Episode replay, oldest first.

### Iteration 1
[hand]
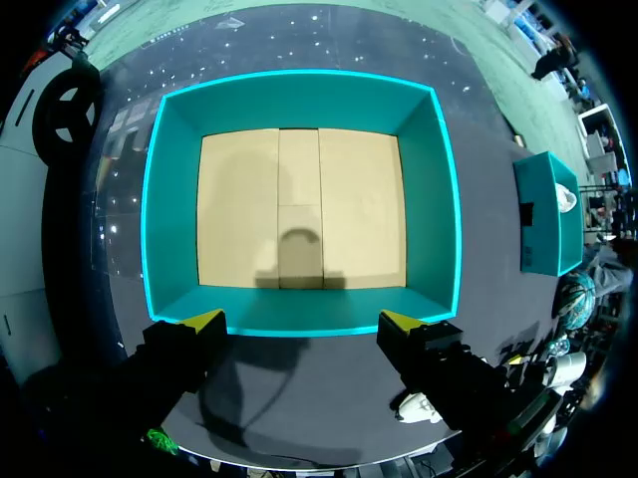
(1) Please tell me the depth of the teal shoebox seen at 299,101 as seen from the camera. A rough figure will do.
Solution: 249 mm
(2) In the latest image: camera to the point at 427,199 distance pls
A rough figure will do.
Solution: 262 mm

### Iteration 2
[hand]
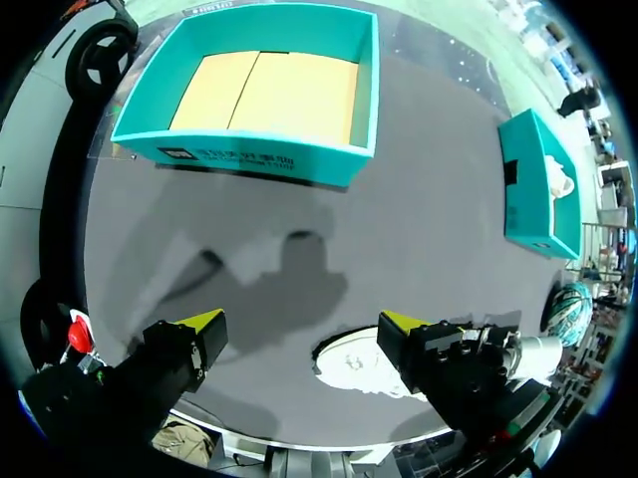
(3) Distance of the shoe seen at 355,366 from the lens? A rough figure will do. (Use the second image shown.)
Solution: 271 mm

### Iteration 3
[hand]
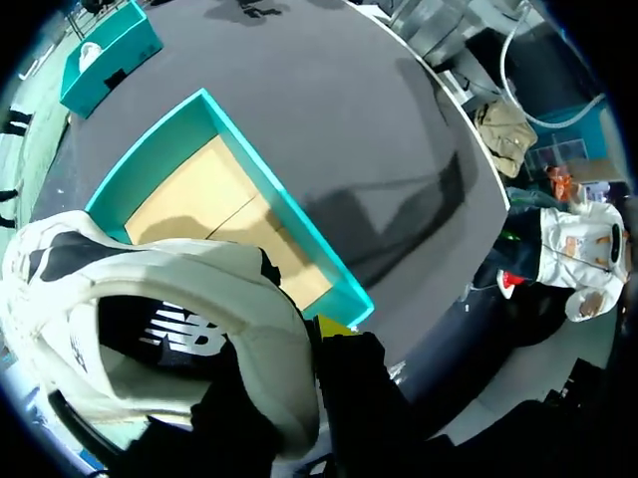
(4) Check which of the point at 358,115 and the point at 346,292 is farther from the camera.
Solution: The point at 358,115

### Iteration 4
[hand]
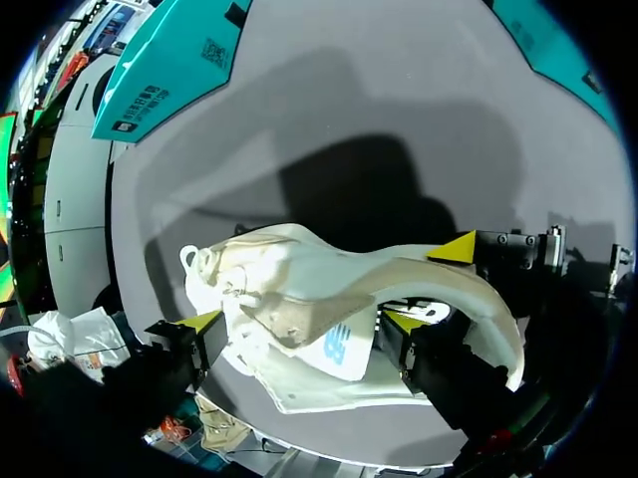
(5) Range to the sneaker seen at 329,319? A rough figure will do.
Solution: 89 mm
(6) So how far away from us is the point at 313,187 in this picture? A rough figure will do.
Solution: 188 mm
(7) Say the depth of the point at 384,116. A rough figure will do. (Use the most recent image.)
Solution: 154 mm

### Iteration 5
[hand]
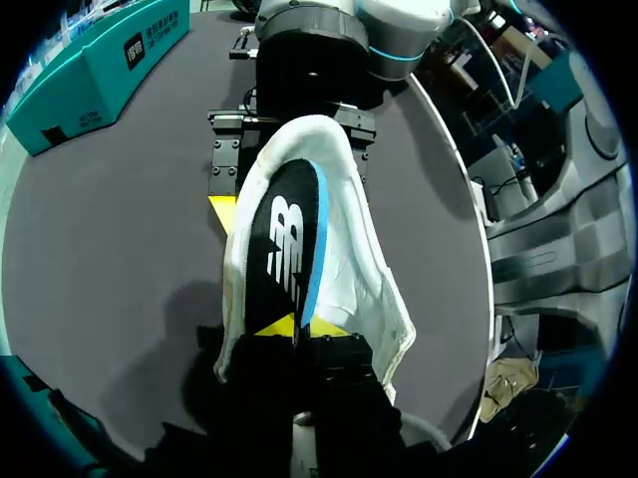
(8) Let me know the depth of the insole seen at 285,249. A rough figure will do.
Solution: 97 mm
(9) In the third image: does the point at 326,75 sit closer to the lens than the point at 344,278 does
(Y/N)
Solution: N
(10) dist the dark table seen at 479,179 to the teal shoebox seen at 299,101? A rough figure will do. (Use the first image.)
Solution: 403 mm

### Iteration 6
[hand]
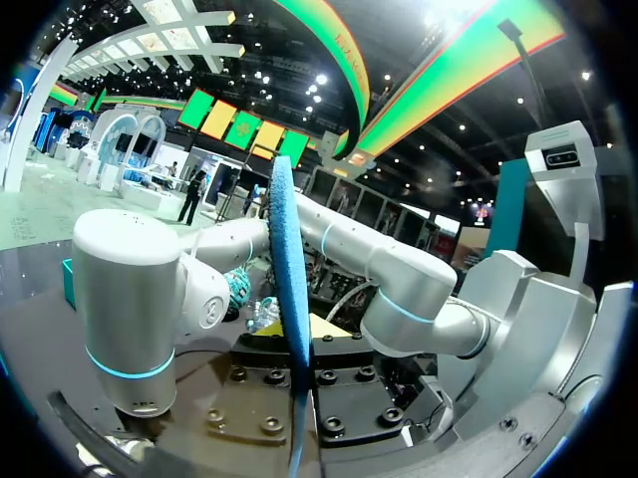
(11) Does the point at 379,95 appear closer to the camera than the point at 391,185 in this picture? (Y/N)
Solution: Y
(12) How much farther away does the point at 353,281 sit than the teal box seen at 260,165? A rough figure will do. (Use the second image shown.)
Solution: 50 mm
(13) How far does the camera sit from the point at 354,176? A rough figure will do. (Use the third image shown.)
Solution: 384 mm
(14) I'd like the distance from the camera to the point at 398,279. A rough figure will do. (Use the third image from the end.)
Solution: 93 mm
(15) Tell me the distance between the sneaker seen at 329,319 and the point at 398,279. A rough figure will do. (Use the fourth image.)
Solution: 37 mm
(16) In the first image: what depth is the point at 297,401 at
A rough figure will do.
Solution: 335 mm
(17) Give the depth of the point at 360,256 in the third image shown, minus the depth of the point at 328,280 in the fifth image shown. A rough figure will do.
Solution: 262 mm
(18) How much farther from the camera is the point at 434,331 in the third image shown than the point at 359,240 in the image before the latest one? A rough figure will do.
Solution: 1219 mm
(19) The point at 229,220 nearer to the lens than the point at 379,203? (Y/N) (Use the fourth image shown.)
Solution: N
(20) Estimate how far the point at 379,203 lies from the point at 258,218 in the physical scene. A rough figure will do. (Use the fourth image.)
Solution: 121 mm
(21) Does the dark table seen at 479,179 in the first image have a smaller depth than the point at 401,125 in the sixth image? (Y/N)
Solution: Y
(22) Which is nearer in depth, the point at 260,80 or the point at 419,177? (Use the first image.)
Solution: The point at 260,80
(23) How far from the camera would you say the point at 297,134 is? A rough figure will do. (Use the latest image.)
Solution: 6671 mm
